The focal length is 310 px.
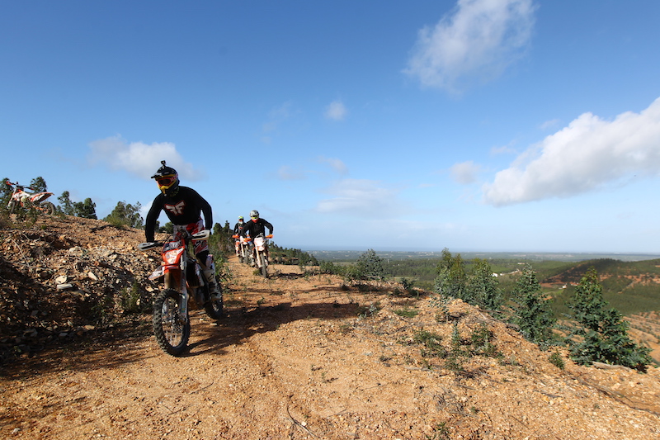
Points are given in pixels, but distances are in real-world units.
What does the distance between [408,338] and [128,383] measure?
429 centimetres

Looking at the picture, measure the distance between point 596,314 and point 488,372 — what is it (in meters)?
3.74

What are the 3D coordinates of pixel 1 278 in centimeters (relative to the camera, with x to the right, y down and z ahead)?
(-558, 99, 533)

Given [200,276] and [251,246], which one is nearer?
[200,276]

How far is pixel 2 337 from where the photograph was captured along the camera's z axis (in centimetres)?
447

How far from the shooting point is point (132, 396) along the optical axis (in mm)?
3385

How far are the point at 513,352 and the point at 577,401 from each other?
75.9 inches

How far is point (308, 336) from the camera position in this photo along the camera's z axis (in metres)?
5.75

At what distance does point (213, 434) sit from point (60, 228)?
1136 cm

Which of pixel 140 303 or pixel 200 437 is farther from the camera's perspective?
pixel 140 303

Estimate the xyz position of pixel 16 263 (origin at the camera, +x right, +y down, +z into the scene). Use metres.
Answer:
(-6.08, 0.85, 6.08)

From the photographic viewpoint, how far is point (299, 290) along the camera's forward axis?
10.3m

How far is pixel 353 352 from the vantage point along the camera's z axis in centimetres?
496

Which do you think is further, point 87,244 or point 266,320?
point 87,244

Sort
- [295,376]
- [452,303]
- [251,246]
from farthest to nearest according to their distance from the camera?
[251,246], [452,303], [295,376]

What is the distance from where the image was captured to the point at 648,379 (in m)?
4.46

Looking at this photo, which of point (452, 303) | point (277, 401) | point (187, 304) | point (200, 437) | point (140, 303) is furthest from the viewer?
point (452, 303)

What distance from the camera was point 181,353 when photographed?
4730mm

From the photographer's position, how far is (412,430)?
2842 mm

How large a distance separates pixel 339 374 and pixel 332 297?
17.3ft

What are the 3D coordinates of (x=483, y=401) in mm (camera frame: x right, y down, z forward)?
(1660, 1969, 3406)

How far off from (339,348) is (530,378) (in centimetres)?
267

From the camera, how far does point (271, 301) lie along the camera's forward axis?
28.3 ft
